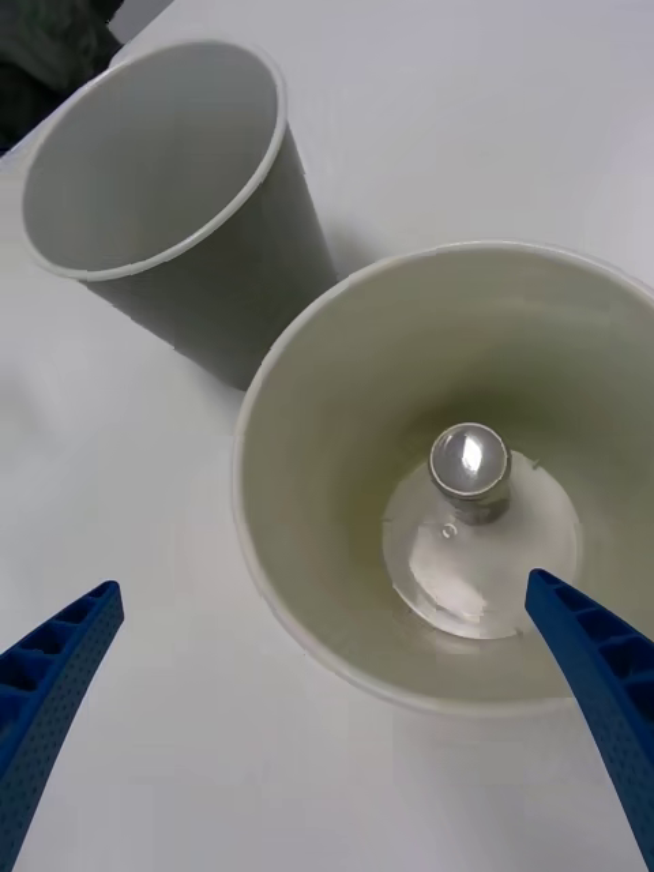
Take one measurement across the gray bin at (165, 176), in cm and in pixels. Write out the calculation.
Actual span: about 19.1 cm
Edge pixels: (123, 311), (277, 73)
Apparent span = sqrt((277 - 123)^2 + (311 - 73)^2) = 283 px
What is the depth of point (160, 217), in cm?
47.0
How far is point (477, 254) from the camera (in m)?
0.256
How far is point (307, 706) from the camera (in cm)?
41.9
